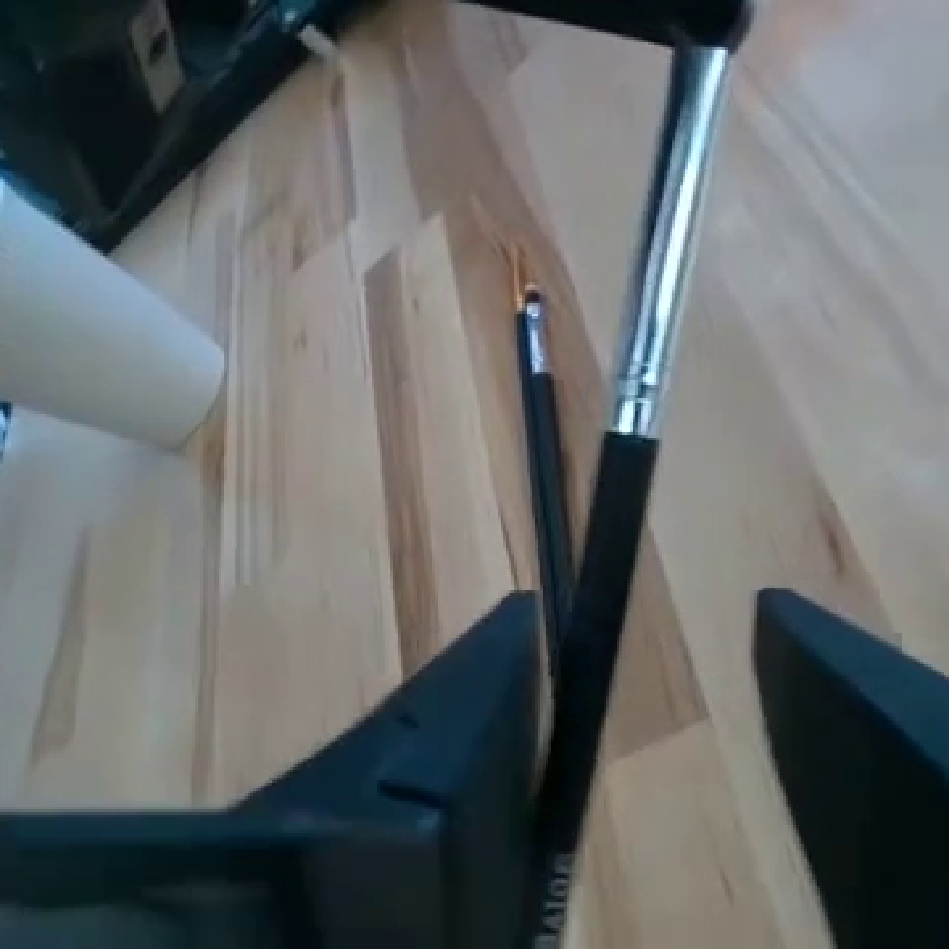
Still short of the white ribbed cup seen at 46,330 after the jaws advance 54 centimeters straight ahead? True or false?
False.
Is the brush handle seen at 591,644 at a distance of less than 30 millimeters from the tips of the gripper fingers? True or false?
True.
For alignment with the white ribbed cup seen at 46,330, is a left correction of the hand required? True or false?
True.
